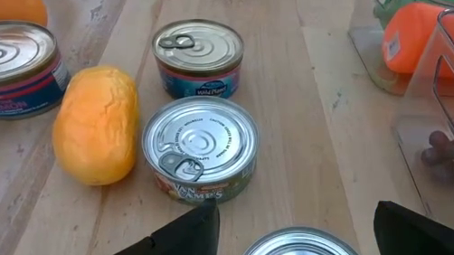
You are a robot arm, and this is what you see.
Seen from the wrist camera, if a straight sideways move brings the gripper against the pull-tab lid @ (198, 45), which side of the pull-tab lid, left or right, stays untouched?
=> left
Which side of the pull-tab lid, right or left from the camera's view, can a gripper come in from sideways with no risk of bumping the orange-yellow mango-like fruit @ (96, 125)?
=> right
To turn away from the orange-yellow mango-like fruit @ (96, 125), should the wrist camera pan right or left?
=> right
